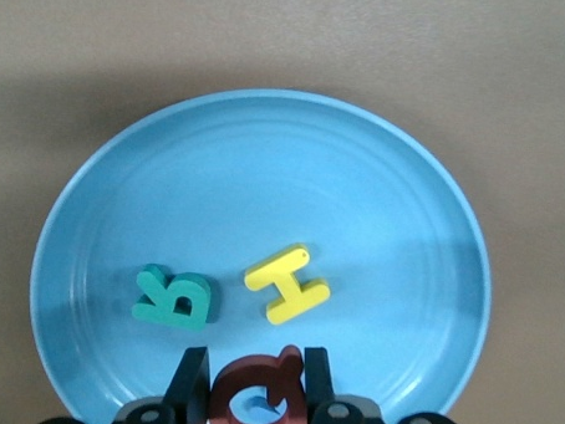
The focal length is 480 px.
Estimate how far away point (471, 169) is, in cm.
22.1
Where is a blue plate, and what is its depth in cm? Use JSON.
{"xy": [228, 178], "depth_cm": 20.9}
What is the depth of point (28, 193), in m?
0.212
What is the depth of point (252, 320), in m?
0.229
